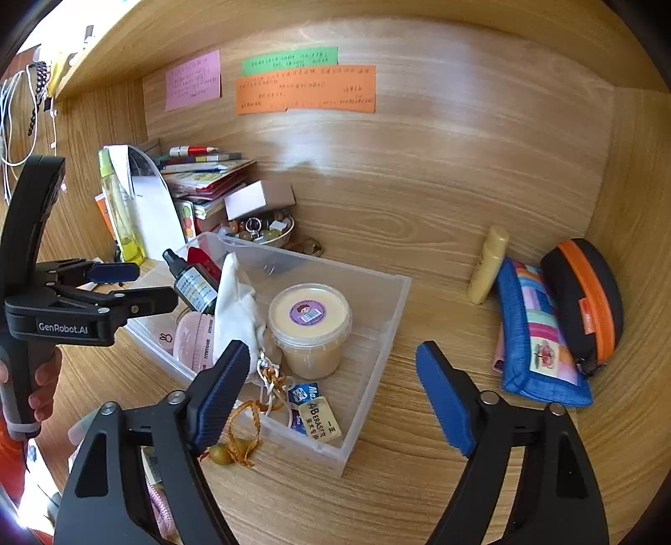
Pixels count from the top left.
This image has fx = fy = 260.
<question>Determine the distance from the spot at pixel column 464, row 264 to the spot at pixel column 554, row 283. (Unit: m) Round it.</question>
<answer>0.14 m</answer>
<question>What's the distance between the spot at pixel column 366, row 380 and the spot at pixel column 175, row 136 (m)? Round it.</question>
<answer>0.52 m</answer>
<question>Less than 0.7 m from the camera: is that where the spot at pixel column 399, row 139 is? Yes or no?</question>
<answer>yes</answer>
<question>Which is farther away in this picture, the spot at pixel column 273, row 328 or the spot at pixel column 175, row 136?</question>
<answer>the spot at pixel column 175, row 136</answer>
